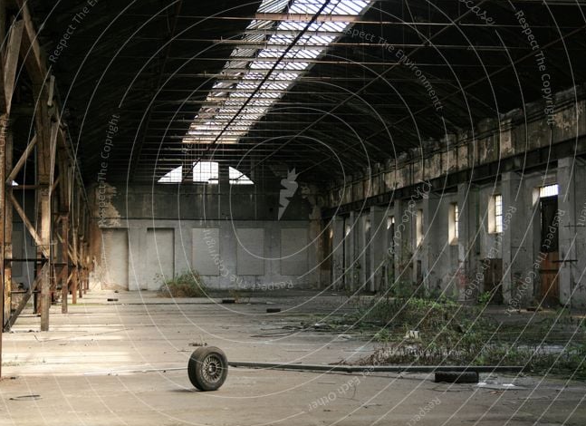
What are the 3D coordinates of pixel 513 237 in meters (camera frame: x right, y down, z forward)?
(7.80, 0.85, 30.52)

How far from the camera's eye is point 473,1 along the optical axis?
75.6 ft

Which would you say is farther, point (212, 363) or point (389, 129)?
point (389, 129)

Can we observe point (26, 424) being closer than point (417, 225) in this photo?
Yes

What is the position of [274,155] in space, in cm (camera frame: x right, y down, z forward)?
(-110, -348, 5224)

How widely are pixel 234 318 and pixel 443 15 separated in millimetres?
10738

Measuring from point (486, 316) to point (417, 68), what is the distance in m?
9.72

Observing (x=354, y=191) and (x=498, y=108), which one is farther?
(x=354, y=191)

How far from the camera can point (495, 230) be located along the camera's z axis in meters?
33.0

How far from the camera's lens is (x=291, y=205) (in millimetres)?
55693

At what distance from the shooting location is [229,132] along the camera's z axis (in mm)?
43323

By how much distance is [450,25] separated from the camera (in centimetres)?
2302

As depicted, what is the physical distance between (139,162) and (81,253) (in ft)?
34.3

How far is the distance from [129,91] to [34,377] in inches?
748

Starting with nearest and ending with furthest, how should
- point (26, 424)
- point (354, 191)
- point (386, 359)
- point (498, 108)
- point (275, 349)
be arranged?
point (26, 424)
point (386, 359)
point (275, 349)
point (498, 108)
point (354, 191)

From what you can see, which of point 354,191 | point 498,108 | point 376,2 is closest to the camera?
point 376,2

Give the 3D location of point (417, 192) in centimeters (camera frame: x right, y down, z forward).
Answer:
(575, -94, 3977)

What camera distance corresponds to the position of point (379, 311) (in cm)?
2400

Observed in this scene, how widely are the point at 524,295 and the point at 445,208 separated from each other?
8595 millimetres

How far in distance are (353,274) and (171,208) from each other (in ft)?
39.9

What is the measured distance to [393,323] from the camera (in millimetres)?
21342

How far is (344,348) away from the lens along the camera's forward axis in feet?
53.0

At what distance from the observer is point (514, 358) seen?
13437mm
